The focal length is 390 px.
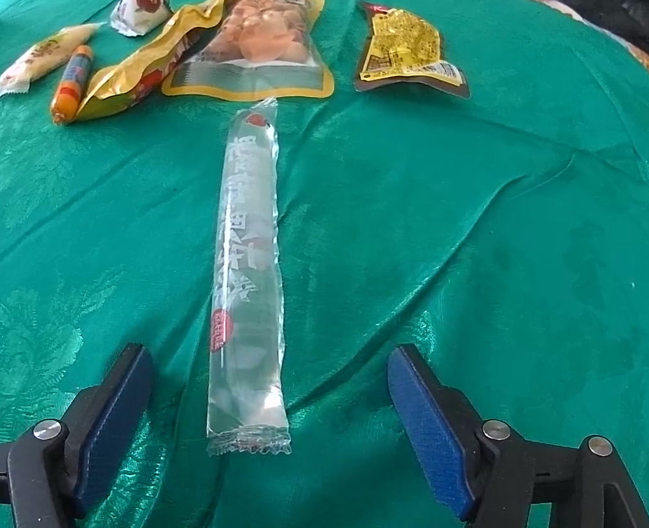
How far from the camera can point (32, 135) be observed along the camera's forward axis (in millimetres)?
167

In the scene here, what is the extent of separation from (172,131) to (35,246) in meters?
0.086

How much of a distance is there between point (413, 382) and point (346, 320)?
36 mm

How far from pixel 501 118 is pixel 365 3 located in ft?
0.533

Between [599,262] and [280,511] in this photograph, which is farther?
[599,262]

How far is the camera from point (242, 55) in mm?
192

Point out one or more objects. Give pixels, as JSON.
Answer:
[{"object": "long clear stick pack", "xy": [249, 260]}]

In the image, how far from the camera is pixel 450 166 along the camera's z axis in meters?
0.176

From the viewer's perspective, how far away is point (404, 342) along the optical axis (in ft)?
0.416

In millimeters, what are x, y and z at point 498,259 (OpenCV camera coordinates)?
(72, -1, 150)

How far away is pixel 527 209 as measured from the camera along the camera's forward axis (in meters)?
0.167

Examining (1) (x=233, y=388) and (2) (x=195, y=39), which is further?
(2) (x=195, y=39)

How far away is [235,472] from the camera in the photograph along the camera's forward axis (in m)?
0.099

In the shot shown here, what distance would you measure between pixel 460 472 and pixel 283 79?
0.191 m

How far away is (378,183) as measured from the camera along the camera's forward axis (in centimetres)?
16.5

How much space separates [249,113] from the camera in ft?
0.592

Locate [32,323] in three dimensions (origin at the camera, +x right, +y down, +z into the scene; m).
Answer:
(-0.105, 0.023, 0.113)
